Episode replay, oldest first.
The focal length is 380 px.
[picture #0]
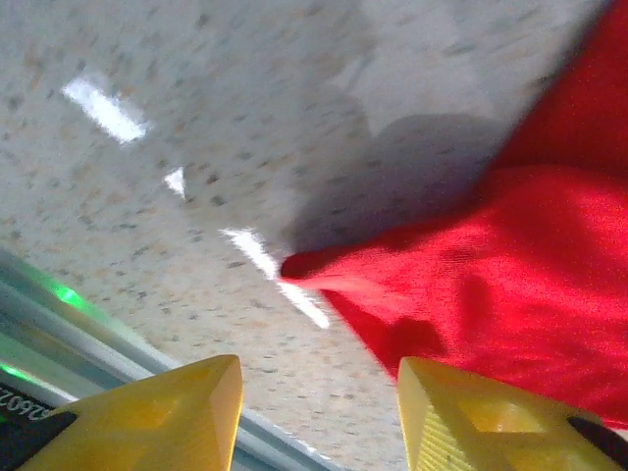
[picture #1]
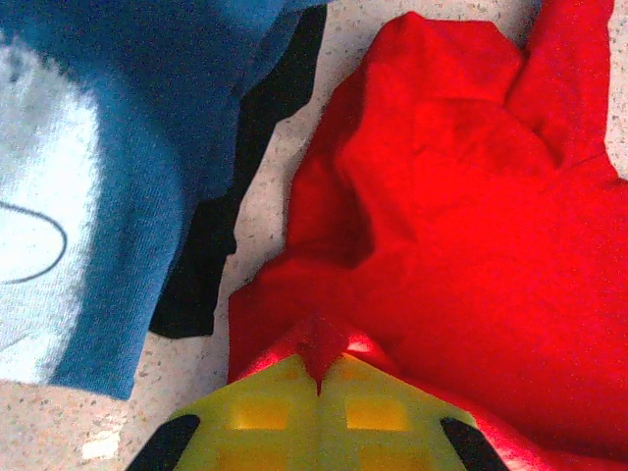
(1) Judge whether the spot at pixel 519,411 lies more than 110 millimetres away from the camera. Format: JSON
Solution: {"value": true}
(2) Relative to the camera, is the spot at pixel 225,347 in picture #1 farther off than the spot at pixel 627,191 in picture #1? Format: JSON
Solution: {"value": false}
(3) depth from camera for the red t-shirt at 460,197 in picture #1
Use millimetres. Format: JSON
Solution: {"value_mm": 215}
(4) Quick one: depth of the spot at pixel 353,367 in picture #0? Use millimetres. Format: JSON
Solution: {"value_mm": 157}
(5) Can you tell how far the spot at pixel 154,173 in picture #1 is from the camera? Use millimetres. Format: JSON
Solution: {"value_mm": 92}
